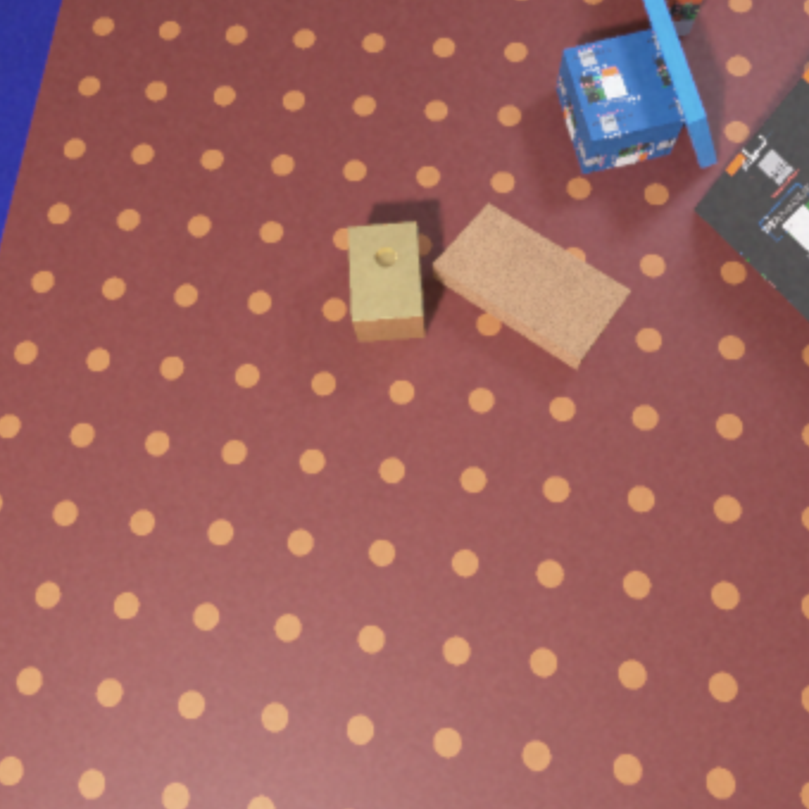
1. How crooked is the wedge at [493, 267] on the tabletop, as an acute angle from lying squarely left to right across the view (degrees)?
36 degrees.
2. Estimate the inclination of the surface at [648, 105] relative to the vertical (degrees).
90 degrees.
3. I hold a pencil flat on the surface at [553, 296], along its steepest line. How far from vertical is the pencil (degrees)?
71 degrees.
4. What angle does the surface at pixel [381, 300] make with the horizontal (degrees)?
0 degrees.
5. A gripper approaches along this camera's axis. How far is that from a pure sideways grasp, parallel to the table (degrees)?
77 degrees.
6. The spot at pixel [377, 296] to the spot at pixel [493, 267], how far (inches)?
4 in.
